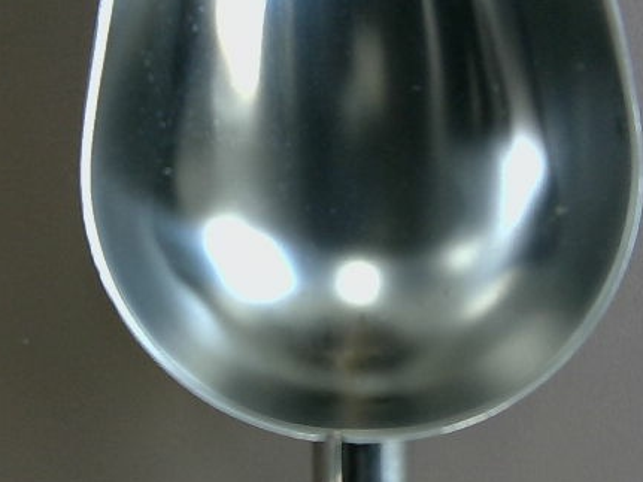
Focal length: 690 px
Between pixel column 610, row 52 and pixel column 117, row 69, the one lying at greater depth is pixel column 610, row 52.
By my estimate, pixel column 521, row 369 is 125 mm from the camera.
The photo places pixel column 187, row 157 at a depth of 128 mm.
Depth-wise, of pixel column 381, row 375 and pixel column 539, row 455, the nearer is pixel column 381, row 375.
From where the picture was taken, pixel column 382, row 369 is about 126 mm away.
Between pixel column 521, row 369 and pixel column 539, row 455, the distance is 105 mm.
